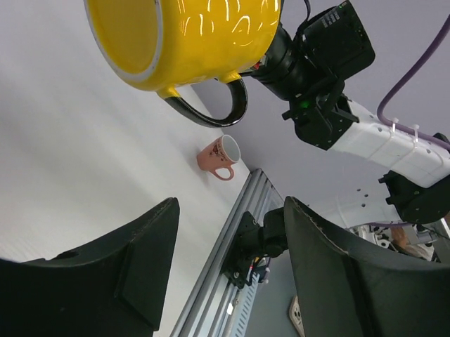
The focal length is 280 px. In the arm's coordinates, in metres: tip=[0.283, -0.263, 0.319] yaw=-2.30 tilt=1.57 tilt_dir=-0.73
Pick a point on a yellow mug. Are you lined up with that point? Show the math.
Yellow mug: pixel (162, 45)
Where the gripper would land, going straight down: (30, 299)
Gap right in the image ≈ -0.071 m, ignoring height (the point only appears right of the landing spot because of the viewpoint)
Gap up in the image ≈ 0.048 m
Image right, in the arm's axes = (cos(yaw), sin(yaw)) = (cos(-2.30), sin(-2.30)) = (-0.666, -0.746)
Image up, in the arm's axes = (-sin(yaw), cos(yaw)) = (0.746, -0.666)
Move = gap right × image right + gap up × image up = -0.071 × (-0.666, -0.746) + 0.048 × (0.746, -0.666) = (0.083, 0.021) m
Goal = tip + move = (0.283, -0.263) + (0.083, 0.021) = (0.366, -0.242) m
Length of the move = √(0.083² + 0.021²) = 0.086 m
Lined up (within 0.02 m)? 0.086 ≥ 0.02, so no
